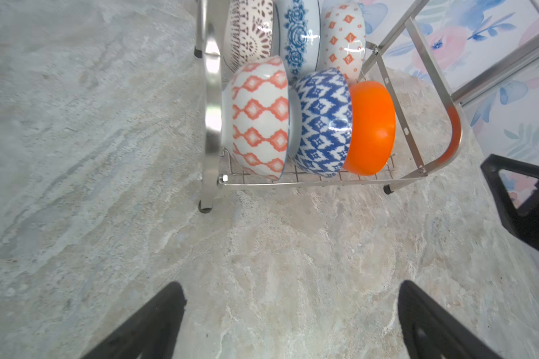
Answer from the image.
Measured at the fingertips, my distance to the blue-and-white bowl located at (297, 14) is 25 centimeters.
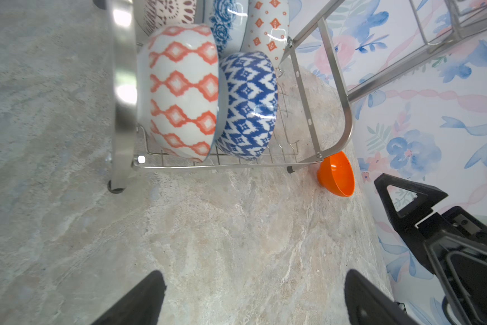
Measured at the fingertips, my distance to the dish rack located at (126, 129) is 11 centimeters.
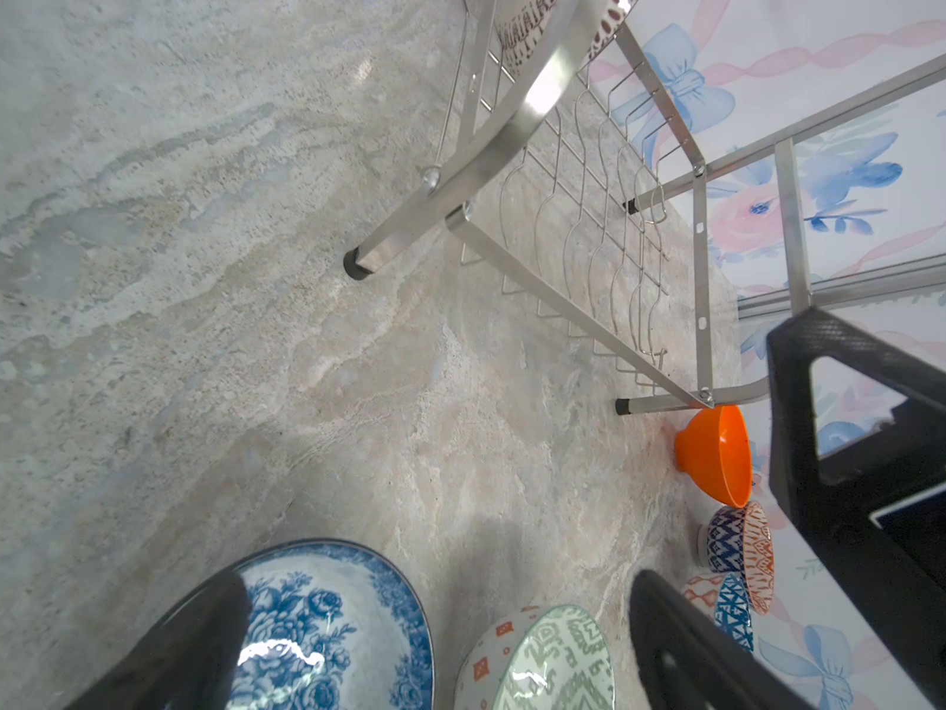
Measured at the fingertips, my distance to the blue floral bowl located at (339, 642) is 12 centimeters.
